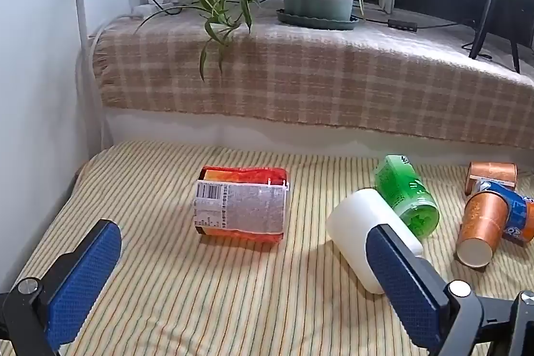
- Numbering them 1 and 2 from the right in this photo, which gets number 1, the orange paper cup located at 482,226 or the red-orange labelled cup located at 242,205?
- The orange paper cup.
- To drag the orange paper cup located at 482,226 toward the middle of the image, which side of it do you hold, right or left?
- Left.
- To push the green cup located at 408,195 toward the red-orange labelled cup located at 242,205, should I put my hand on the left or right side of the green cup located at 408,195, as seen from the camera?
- Right.
